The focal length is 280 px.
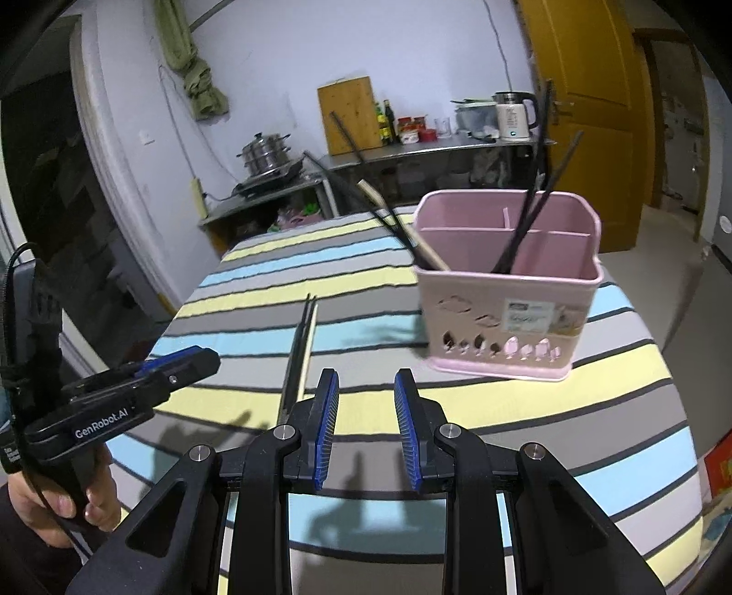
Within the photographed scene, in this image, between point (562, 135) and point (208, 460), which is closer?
point (208, 460)

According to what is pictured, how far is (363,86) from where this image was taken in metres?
1.18

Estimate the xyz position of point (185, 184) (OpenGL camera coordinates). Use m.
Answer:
(-0.951, 0.650, -1.174)

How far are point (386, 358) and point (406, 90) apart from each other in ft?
5.11

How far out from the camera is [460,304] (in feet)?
0.67

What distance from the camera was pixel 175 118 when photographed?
1.03 m

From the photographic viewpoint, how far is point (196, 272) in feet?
4.31

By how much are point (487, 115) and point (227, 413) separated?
152.3 cm

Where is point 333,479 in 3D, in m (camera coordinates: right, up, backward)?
(-0.025, -0.140, -0.198)

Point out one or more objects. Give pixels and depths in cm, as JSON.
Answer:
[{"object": "pink holder", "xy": [508, 316], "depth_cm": 19.1}]

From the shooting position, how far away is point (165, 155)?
1017 millimetres

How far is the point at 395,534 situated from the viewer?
151 millimetres

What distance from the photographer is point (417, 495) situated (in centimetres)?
17.2

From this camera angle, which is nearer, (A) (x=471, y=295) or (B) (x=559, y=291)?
(B) (x=559, y=291)

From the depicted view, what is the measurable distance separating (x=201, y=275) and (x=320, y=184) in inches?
31.89

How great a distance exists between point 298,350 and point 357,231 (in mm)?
306

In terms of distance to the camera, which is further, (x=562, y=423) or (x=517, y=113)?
(x=517, y=113)

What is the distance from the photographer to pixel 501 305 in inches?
7.37
